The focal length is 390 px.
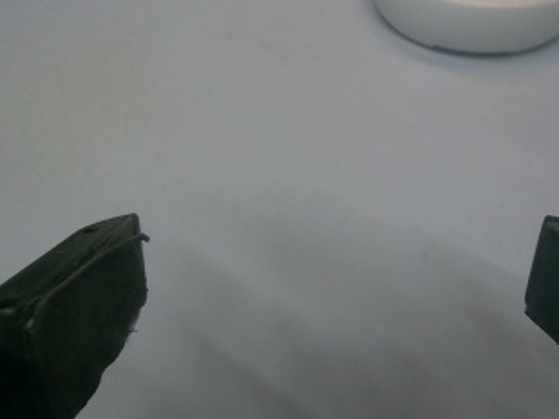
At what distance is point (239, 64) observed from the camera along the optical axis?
0.726 ft

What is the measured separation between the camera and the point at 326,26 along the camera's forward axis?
0.24 meters

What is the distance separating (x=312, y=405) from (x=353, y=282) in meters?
0.04

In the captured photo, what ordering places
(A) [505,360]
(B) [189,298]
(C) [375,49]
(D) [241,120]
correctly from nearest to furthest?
(A) [505,360]
(B) [189,298]
(D) [241,120]
(C) [375,49]

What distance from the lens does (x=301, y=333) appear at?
0.424 ft

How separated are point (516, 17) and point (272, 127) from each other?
12.9 centimetres

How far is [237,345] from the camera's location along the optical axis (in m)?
0.13

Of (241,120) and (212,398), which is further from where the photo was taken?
(241,120)

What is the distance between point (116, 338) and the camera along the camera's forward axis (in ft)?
0.25

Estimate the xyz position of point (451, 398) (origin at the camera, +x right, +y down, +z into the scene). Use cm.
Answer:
(5.1, 5.6, 11.4)

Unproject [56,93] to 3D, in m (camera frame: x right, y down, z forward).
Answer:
(-0.121, -0.064, 0.217)

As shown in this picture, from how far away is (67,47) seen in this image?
24.4 cm

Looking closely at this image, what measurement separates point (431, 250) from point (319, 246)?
1.63 inches

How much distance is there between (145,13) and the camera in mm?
262

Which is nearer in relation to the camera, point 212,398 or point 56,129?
point 212,398

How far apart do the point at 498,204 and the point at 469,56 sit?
0.333 feet

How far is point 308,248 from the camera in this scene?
0.15 metres

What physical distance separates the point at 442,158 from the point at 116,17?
0.746 feet

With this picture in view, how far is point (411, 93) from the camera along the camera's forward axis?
0.643 ft

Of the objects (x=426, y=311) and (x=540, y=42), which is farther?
(x=540, y=42)

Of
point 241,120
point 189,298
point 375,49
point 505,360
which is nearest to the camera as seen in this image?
point 505,360

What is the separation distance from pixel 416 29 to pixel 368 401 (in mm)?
187

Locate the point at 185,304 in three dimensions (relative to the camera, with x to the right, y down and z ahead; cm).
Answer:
(-3.3, 3.3, 13.9)
